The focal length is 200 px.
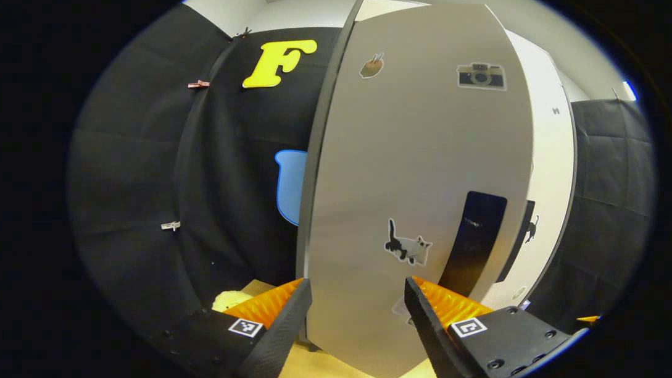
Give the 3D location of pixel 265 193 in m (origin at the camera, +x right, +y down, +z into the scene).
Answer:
(-0.266, 0.019, 0.704)

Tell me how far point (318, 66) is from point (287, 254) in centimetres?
84.8

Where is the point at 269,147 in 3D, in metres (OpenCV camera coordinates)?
(-0.248, -0.170, 0.685)

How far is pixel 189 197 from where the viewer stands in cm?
71.5

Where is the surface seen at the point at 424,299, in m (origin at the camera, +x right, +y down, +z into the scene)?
(0.054, 0.081, 0.098)

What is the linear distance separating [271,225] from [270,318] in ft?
2.194

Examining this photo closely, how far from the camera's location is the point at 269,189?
70.0 cm

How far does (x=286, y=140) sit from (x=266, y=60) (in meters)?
0.460

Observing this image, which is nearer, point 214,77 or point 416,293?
point 416,293

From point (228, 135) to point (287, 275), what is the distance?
689 millimetres

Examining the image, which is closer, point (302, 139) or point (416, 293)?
point (416, 293)

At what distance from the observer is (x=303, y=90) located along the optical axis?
0.654m

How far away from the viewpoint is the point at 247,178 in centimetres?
70.4

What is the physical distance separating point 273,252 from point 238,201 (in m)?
0.266

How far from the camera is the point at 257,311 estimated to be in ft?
0.296

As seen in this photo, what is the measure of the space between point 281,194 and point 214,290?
75.3 centimetres

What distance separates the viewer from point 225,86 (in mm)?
671

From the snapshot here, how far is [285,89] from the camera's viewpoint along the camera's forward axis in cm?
65.9

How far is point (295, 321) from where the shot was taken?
0.327 ft

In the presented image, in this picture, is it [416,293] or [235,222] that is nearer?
[416,293]

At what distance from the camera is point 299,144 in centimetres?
67.2
